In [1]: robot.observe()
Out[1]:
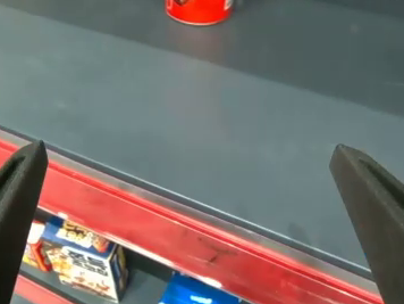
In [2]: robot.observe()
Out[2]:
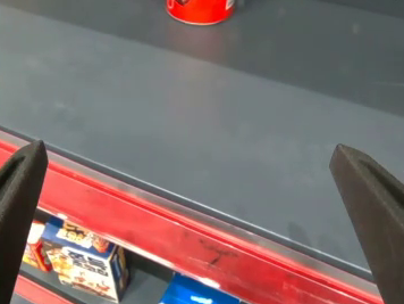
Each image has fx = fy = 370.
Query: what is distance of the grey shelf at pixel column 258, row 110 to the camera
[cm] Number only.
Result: 31.8
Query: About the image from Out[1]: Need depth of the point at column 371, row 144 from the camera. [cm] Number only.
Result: 30.9
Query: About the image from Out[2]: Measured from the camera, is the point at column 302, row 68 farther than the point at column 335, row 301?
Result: Yes
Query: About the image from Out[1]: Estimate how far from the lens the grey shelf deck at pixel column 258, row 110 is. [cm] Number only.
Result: 31.9
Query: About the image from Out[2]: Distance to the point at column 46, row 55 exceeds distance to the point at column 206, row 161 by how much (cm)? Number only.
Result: 5.5
